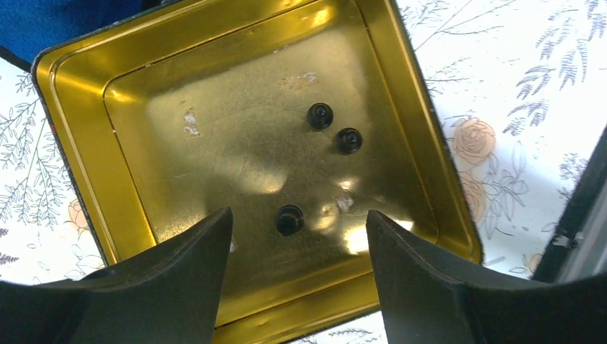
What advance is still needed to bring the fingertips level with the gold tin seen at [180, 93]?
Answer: 79mm.
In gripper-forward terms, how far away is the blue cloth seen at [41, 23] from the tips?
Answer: 80mm.
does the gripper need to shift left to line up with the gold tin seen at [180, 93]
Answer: Yes.
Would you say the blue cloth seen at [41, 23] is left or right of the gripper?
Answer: Left.
